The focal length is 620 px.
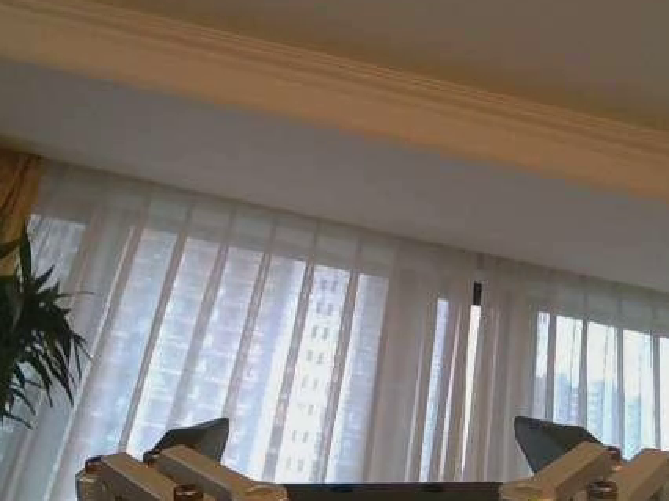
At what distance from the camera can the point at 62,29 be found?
1878 mm

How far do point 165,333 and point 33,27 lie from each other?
1168 mm

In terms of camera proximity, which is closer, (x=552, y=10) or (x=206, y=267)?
(x=552, y=10)

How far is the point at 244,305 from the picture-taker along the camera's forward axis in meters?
2.531

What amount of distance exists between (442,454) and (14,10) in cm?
211.7

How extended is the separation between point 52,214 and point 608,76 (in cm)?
214.7

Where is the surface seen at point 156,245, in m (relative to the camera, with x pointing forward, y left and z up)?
(2.588, 0.745, 0.018)

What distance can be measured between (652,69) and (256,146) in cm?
120.3

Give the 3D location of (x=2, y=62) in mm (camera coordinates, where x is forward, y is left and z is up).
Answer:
(1874, 990, 560)

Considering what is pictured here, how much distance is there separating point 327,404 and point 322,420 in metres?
0.065

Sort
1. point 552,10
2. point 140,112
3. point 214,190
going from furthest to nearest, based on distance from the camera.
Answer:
1. point 214,190
2. point 140,112
3. point 552,10

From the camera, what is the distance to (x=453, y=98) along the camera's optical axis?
6.341 ft

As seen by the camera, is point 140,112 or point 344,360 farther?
point 344,360

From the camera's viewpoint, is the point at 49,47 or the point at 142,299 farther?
the point at 142,299

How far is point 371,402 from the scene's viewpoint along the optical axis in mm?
2447

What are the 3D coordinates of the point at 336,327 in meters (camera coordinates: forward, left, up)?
(2.547, -0.007, -0.319)

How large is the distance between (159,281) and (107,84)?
897mm

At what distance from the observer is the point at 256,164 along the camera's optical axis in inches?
85.83

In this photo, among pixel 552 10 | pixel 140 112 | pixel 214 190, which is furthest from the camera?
pixel 214 190

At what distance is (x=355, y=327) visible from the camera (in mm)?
2559

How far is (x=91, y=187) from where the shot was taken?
8.653ft

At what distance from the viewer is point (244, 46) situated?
1911 millimetres

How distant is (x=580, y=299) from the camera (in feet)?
9.016
